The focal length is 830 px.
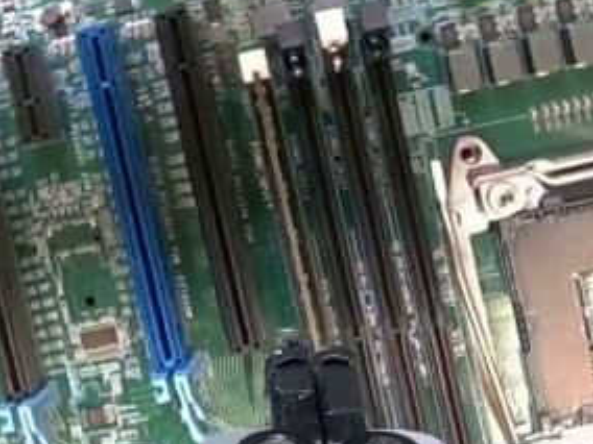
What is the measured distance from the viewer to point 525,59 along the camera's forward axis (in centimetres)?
21.4

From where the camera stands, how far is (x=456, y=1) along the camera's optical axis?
214mm

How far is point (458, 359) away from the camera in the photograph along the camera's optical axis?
22.4 cm

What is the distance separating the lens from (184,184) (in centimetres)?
21.9

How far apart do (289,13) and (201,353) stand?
0.308 ft

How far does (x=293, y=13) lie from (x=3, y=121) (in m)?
0.083

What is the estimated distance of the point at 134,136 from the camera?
211 mm

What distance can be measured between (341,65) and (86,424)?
0.391 feet

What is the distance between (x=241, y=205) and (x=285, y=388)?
8.5 cm

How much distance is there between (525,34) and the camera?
0.700 feet

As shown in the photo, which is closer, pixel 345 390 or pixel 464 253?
pixel 345 390

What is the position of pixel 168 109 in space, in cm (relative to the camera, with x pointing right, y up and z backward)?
(-3.4, 3.0, -21.6)

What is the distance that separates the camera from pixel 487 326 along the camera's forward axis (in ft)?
0.732

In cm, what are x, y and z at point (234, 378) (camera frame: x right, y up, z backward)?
(-1.7, -4.2, -22.6)

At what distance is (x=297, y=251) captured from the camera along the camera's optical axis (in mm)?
219

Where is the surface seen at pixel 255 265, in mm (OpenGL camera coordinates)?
(-11, -11, -222)

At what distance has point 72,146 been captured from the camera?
0.714 feet

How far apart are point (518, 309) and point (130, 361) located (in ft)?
0.343

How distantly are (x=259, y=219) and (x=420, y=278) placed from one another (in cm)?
4.5

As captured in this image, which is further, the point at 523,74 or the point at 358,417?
the point at 523,74
